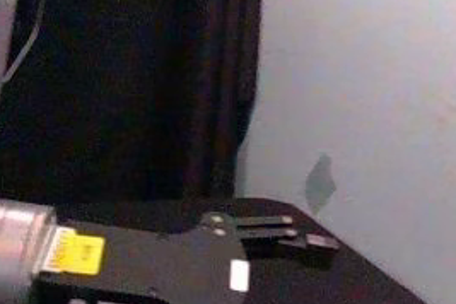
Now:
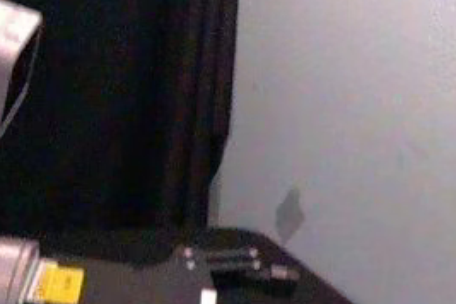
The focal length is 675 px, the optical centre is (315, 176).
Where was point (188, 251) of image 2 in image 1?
[218, 218]
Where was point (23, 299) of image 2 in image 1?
[37, 269]
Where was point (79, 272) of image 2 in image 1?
[99, 240]
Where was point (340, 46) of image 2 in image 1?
[372, 6]
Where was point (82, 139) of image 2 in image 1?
[105, 109]
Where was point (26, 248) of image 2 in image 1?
[40, 214]
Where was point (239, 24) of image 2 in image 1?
out of view
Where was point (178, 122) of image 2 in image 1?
[202, 90]
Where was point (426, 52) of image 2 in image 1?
out of view
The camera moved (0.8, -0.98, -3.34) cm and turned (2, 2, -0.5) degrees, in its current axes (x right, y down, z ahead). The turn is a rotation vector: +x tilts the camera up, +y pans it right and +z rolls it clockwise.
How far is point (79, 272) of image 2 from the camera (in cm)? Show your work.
Same point in image 1: (99, 240)
Lens distortion: small
With the camera's turn undone = (99, 240) rotated by (-2, -2, 0.5) degrees = (71, 263)
Parallax in y = 263 - 272 = -9 px, too small to triangulate
Estimated depth ≈ 35.8 cm
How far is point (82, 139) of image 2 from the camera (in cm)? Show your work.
Same point in image 1: (105, 109)
Lens distortion: small
With the camera's turn undone = (105, 109) rotated by (-2, -2, 0.5) degrees = (80, 130)
Parallax in y = 130 - 139 = -9 px, too small to triangulate
Estimated depth ≈ 93.7 cm
